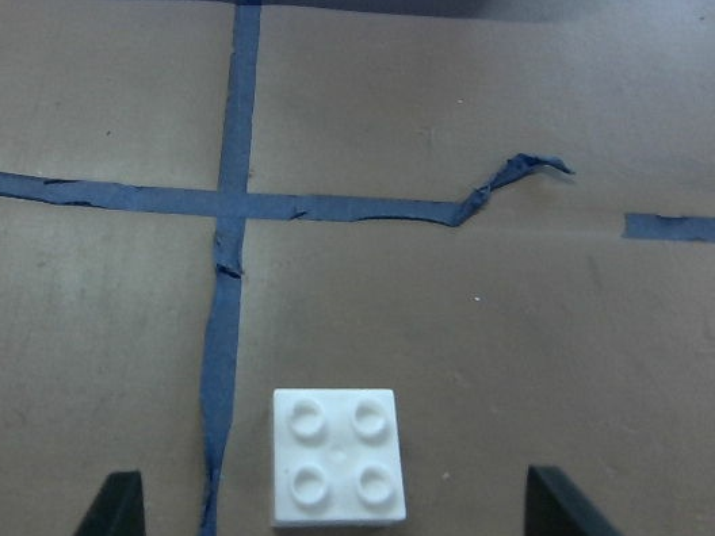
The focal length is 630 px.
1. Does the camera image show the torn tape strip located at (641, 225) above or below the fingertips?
above
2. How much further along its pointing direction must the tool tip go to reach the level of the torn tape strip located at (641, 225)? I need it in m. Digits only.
0.066
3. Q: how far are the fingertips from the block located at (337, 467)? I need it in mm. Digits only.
6
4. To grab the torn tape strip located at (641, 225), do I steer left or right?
right
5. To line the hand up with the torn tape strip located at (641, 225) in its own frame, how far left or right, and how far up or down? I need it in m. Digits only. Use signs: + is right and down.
[0.112, -0.062]
